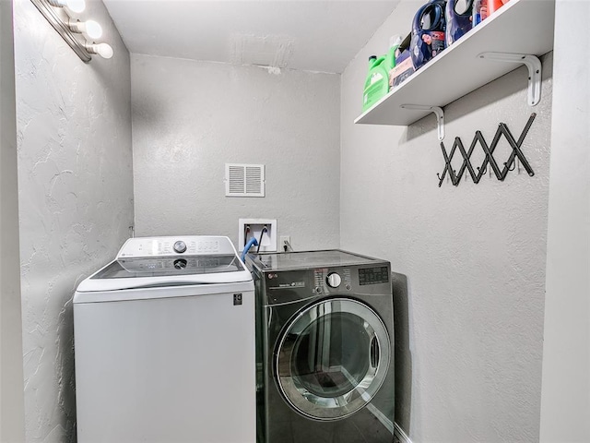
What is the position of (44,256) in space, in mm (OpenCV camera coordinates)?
(-853, 118, 1043)

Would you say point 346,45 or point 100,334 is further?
point 346,45

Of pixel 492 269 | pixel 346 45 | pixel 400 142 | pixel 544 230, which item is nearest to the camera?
pixel 544 230

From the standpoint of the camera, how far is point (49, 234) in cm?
107

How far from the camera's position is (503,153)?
104 centimetres

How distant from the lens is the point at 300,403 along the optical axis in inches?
58.4

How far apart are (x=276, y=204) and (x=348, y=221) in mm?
565

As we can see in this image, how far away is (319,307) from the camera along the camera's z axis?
4.91 ft

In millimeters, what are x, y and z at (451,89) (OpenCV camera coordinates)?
(584, -494, 1144)

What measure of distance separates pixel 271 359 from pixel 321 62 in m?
2.02

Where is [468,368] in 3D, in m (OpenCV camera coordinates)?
(0.68, 0.58, 1.20)

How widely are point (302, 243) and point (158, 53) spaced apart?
170 centimetres

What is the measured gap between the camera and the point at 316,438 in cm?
150

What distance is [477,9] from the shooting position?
822 millimetres

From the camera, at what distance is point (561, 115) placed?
506 millimetres

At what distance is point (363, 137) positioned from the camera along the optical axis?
81.6 inches

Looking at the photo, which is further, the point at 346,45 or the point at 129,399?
the point at 346,45

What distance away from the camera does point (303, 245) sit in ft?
7.93

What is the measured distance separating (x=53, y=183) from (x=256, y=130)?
1.45m

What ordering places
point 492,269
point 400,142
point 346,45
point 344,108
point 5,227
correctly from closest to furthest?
1. point 5,227
2. point 492,269
3. point 400,142
4. point 346,45
5. point 344,108

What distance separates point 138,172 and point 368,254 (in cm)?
167

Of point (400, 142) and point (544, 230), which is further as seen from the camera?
point (400, 142)

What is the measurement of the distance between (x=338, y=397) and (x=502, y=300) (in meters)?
0.94
